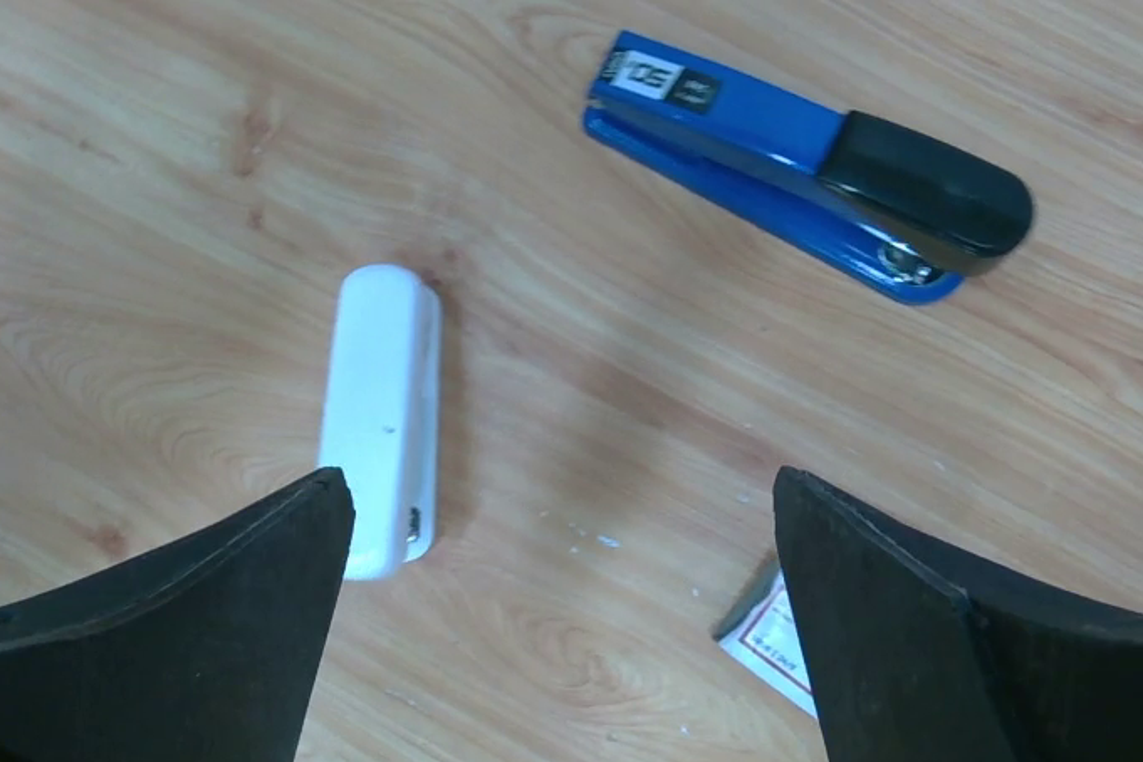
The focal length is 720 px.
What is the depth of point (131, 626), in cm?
7.6
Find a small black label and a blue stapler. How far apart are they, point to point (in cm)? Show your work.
Small black label: at (695, 88), depth ≈ 23.3 cm
Blue stapler: at (882, 200), depth ≈ 21.6 cm
Difference across the image ≈ 6.7 cm
Depth difference = 23.3 - 21.6 = 1.7 cm
Total distance = √(difference across the image² + depth difference²) = √(6.7² + 1.7²) = 6.9 cm
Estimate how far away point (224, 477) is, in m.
0.284
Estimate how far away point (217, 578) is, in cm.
9.4
